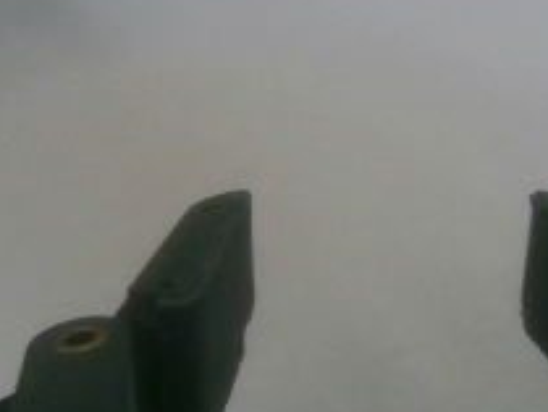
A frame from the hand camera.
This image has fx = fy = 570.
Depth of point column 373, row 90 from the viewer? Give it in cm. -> Depth: 27 centimeters.
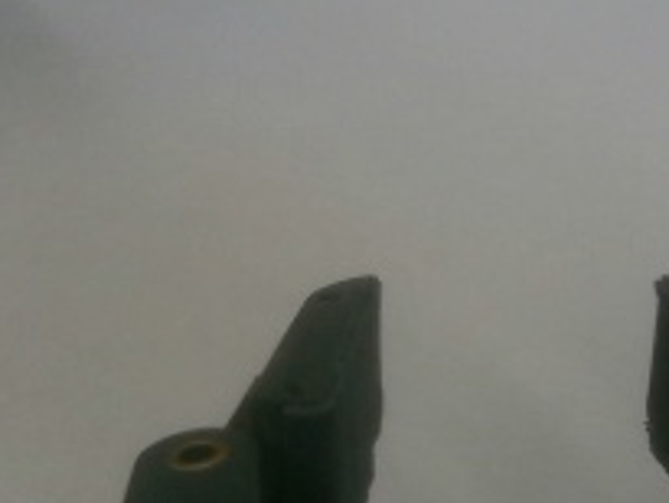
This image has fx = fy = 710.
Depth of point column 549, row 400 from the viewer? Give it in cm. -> Depth: 17 centimeters.
